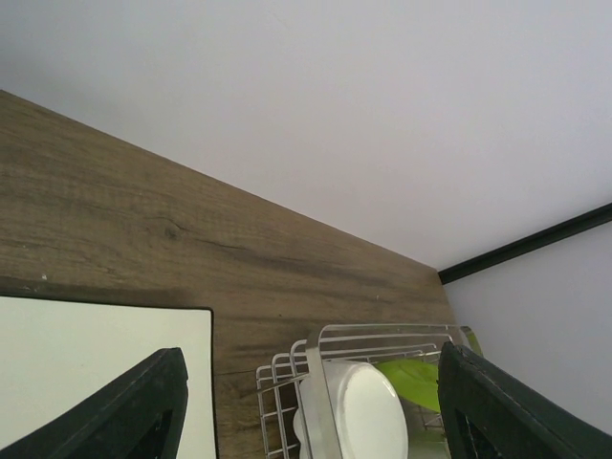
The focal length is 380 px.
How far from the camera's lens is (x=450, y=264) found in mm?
929

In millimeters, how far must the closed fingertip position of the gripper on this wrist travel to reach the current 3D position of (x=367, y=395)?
308

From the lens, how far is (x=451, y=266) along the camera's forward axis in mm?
945

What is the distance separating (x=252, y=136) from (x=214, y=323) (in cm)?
19.9

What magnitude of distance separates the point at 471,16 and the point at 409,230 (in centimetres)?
42.6

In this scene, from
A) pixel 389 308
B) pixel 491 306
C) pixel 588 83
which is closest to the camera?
pixel 588 83

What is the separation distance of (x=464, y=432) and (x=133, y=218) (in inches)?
13.07

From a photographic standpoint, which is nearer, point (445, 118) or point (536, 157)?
point (445, 118)

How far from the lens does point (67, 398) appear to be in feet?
0.737

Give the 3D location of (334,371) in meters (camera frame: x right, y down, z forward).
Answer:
(0.024, 0.139, 0.375)

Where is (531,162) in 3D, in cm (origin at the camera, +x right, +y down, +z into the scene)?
(33.4, -10.7, 56.1)

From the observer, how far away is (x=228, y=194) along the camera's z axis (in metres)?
0.459

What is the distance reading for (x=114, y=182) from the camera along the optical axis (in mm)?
344

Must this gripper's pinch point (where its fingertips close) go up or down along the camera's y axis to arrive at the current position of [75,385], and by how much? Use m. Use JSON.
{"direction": "down", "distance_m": 0.061}

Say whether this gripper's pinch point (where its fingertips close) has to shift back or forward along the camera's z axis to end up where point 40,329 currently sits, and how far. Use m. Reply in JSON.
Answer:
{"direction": "forward", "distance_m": 0.137}

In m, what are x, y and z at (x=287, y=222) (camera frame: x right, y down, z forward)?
(-0.032, -0.015, 0.530)

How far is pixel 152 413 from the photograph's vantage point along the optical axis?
75mm

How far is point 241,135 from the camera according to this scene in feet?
1.310

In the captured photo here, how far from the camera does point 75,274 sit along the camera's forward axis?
0.924 feet

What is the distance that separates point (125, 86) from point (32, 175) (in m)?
0.105

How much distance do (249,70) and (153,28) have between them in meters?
0.082

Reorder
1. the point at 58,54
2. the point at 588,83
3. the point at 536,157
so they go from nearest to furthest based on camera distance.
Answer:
the point at 58,54 → the point at 588,83 → the point at 536,157

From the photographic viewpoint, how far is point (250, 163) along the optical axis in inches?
17.43

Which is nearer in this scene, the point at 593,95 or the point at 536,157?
the point at 593,95

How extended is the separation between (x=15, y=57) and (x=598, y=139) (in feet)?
2.263

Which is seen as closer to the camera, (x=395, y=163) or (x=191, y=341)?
(x=191, y=341)

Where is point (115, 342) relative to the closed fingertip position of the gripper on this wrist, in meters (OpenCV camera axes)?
(-0.139, 0.043, 0.168)
